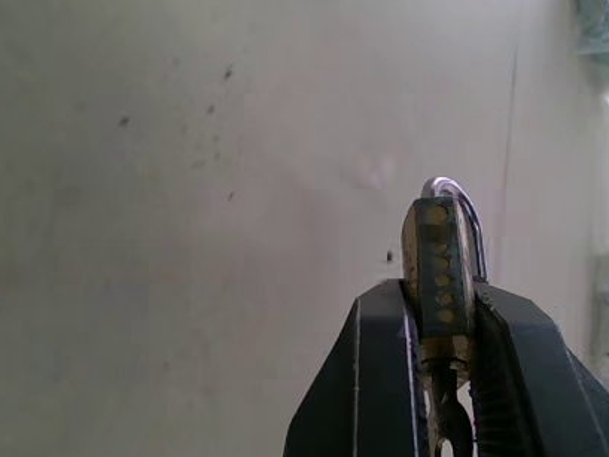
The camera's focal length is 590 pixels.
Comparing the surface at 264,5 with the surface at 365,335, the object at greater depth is the surface at 264,5.
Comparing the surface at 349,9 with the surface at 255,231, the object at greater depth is the surface at 349,9.
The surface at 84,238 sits 4 inches from the camera.
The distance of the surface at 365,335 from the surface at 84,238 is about 2 inches.
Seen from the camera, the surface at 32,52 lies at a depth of 3 inches.
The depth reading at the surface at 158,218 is 4 inches.
